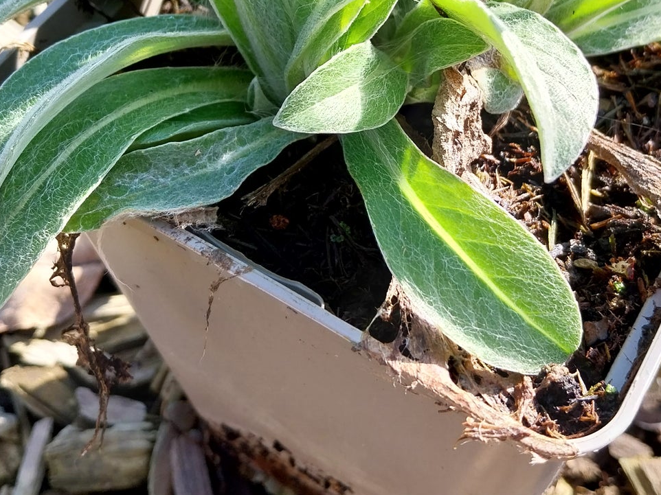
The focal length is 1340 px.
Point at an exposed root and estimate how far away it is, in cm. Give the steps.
Pixel: (84, 342)
Opposite edges: (58, 234), (100, 440)
Span in pixels = √((100 − 58)² + (440 − 234)²) = 210 px
Real span ≈ 3.6 cm
Depth = focal length × real span ÷ span in pixels = 1340 × 3.6 ÷ 210 = 23.0 cm
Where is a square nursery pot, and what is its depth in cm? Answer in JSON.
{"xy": [343, 386], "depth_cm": 22.8}
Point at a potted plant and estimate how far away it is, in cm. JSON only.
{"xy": [317, 38], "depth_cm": 21.8}
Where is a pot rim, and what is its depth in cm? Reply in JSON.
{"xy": [640, 337], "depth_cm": 22.3}
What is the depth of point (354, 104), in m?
0.21
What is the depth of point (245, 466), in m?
0.30
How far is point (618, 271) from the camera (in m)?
0.23
